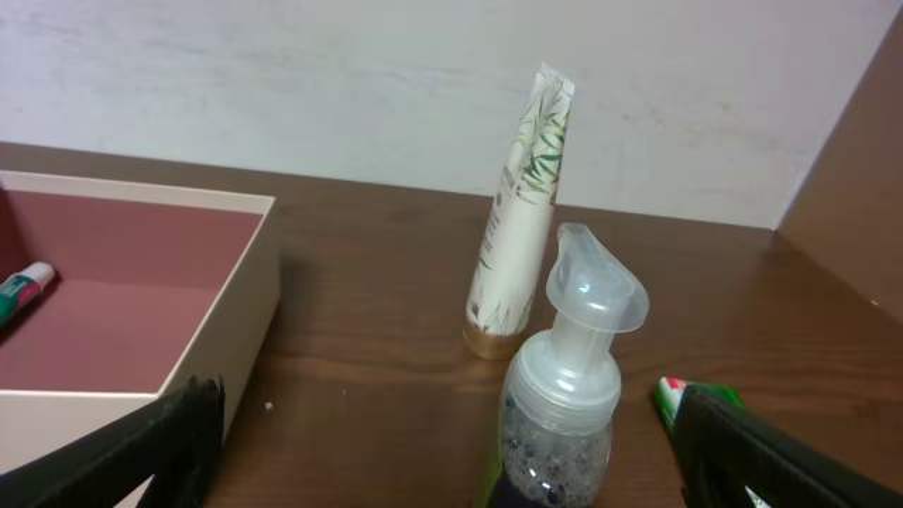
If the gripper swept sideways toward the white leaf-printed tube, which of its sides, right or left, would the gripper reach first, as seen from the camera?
left
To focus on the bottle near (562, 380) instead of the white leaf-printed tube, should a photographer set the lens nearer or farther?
nearer
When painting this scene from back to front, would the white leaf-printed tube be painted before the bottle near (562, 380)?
yes
